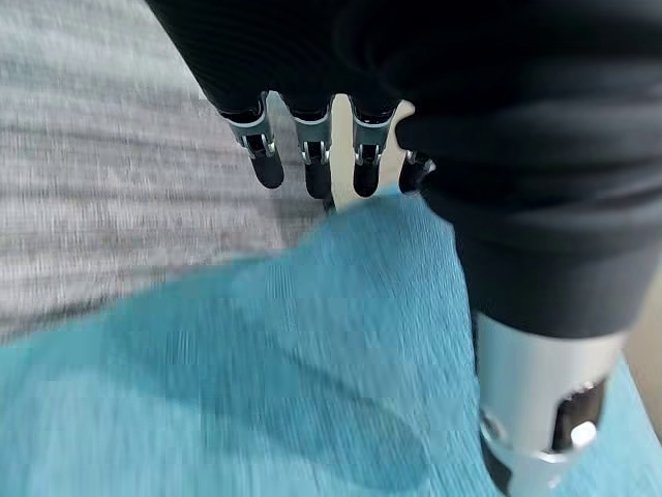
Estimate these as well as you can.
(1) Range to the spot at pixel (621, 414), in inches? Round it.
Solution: The camera is separated from the spot at pixel (621, 414) by 5 in.
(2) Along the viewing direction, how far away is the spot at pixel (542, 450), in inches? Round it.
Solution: From the lens, the spot at pixel (542, 450) is about 3 in away.
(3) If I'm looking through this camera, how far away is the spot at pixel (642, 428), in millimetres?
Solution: Along the camera's viewing axis, the spot at pixel (642, 428) is 126 mm out.
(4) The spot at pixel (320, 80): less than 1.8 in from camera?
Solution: no
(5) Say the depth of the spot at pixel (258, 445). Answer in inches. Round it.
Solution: The spot at pixel (258, 445) lies at roughly 5 in from the camera.
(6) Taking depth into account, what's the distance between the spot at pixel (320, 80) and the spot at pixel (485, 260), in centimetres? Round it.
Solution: The segment joining the spot at pixel (320, 80) and the spot at pixel (485, 260) has a length of 6 cm.
